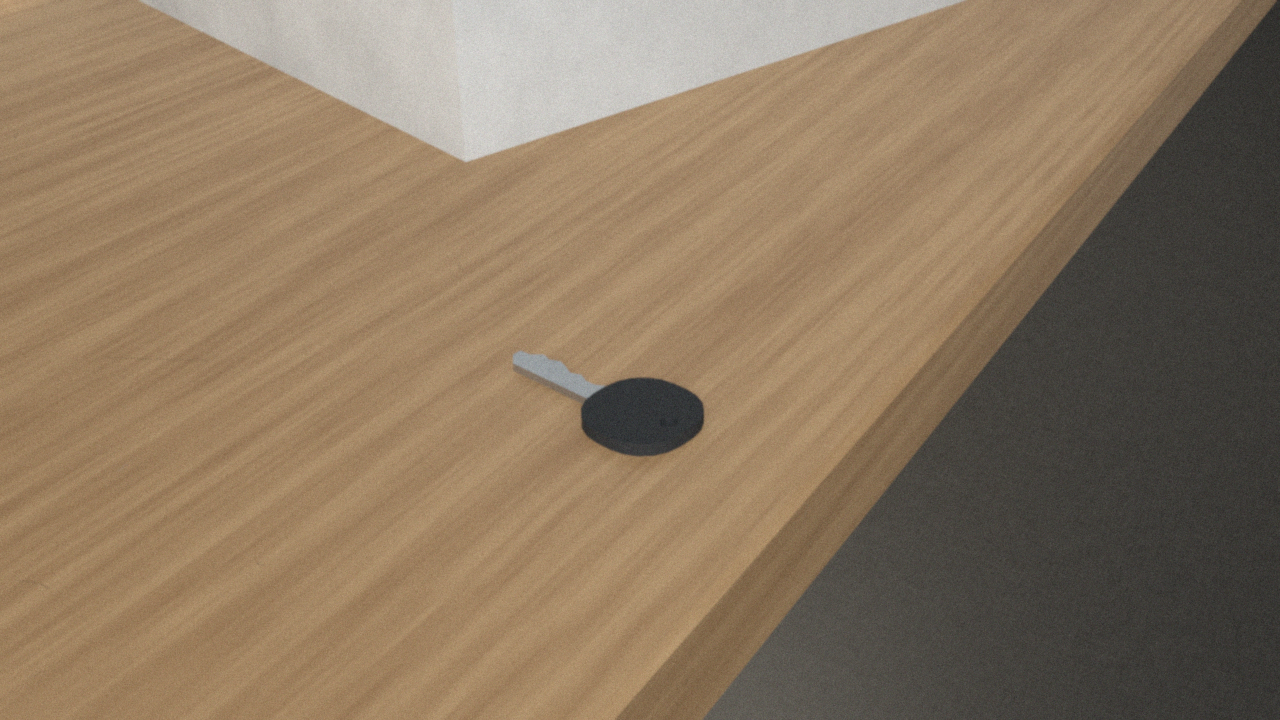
<question>distance camera the key at x=623, y=407
(Unit: centimetres)</question>
<answer>31.1 centimetres</answer>
<question>Camera distance of the point at x=652, y=413? (Unit: centimetres)</question>
<answer>30.9 centimetres</answer>
<question>Measure how far the point at x=782, y=188 and the key at x=623, y=407 are from each other. (Unit: centimetres)</question>
<answer>13.5 centimetres</answer>
